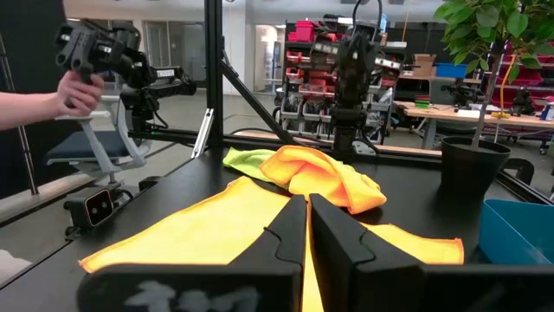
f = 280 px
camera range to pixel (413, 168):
0.70m.
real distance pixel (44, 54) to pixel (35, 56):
0.07m.
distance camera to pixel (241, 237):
0.39m.
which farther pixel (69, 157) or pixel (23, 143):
Pixel (23, 143).
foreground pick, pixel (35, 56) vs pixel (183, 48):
Pixel (35, 56).
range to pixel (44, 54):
2.14m.
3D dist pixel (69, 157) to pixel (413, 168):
1.79m.
